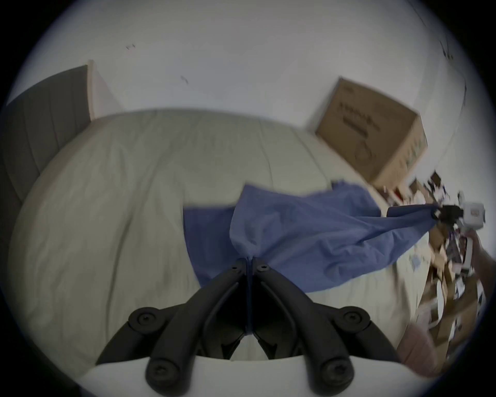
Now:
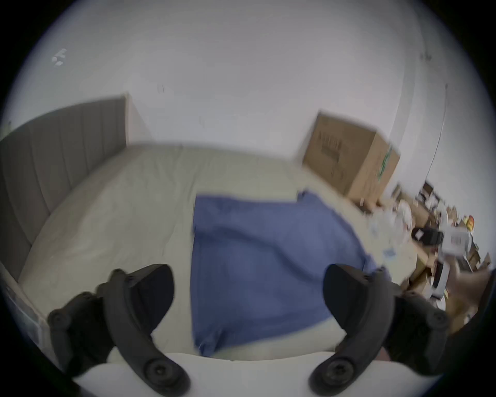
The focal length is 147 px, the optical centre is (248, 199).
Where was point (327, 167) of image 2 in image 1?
[350, 145]
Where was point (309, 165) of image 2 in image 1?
[324, 139]
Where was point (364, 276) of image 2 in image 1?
on the gripper
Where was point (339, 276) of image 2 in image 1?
on the gripper
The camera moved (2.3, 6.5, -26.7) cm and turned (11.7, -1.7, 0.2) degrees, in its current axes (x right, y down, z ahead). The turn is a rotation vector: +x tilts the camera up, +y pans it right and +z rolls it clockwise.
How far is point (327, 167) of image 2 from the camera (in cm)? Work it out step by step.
Match in image 1: (350, 145)
Lens distortion: too large to triangulate
Depth ~ 100.2 cm
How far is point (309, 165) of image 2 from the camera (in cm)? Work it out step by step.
Match in image 1: (324, 139)
Lens distortion: too large to triangulate
Depth ~ 120.8 cm
